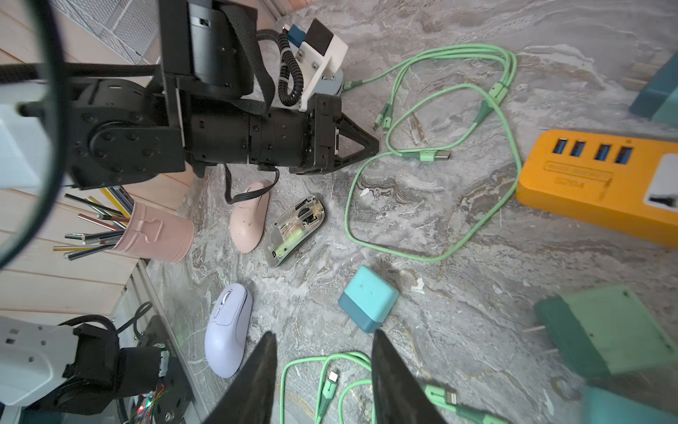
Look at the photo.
Compare the depth of the orange power strip and the light blue wireless mouse located at 229,317; which is closer to the camera? Use a full sentence.
For the orange power strip versus the light blue wireless mouse located at 229,317, closer to the camera is the orange power strip.
What's the light blue wireless mouse located at 229,317's width? Use a full sentence.
A gripper closing on the light blue wireless mouse located at 229,317 needs an opening of about 5.3 centimetres.
From this vantage point, how far off is the pink mouse located at 248,215? Use a full sentence.
The depth of the pink mouse located at 248,215 is 36.5 centimetres.
Depth-wise, which is further back, the teal charger or the pink pencil cup? Use a full sentence.
For the teal charger versus the pink pencil cup, the deeper object is the pink pencil cup.
Could you tell me how far apart the pink pencil cup located at 159,233 and the light blue wireless mouse located at 229,317 really are? Use a full sentence.
Measured point to point, the pink pencil cup located at 159,233 and the light blue wireless mouse located at 229,317 are 25.1 centimetres apart.
